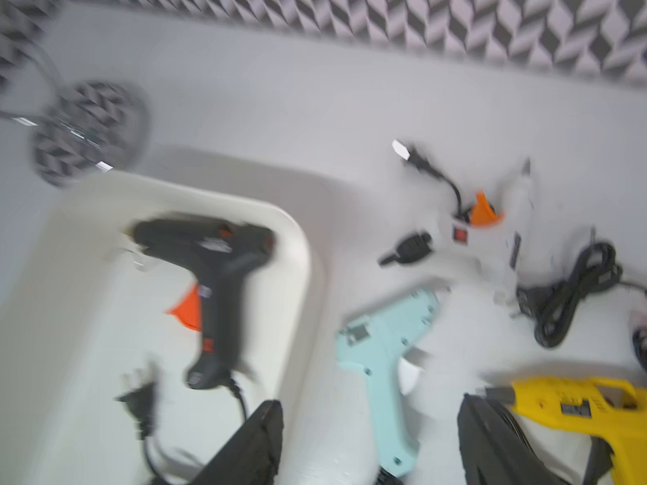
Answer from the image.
Operator: Figure out the distance from the fingertips to the yellow glue gun at (637, 428). Use centimetres. Format: JSON
Robot: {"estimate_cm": 23.1}
Operator: Give the lateral move that would center the gripper on the pale blue gun at (377, 338). Use centimetres. Format: JSON Positive means right.
Robot: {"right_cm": 3.1}
Operator: How far does the pale blue gun at (377, 338) lie from the point of view of this shot? Use centimetres. Format: JSON
Robot: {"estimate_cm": 24.6}
